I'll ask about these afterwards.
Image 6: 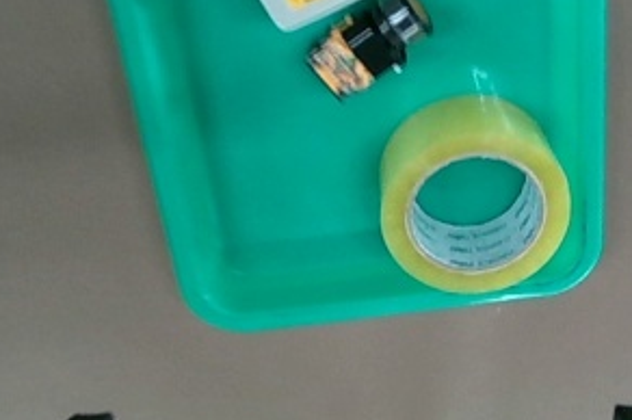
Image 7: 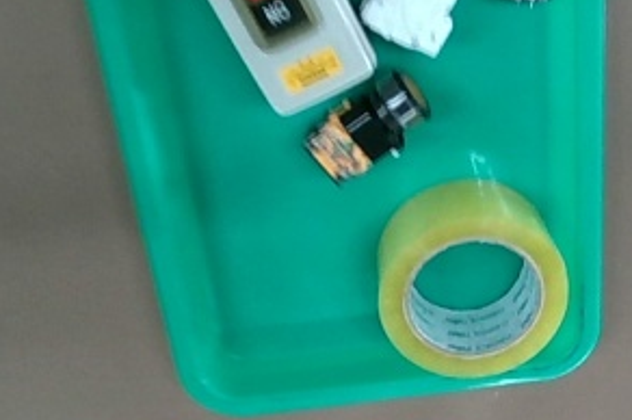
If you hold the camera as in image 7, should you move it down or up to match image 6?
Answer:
down
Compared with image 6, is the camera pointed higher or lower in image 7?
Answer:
higher
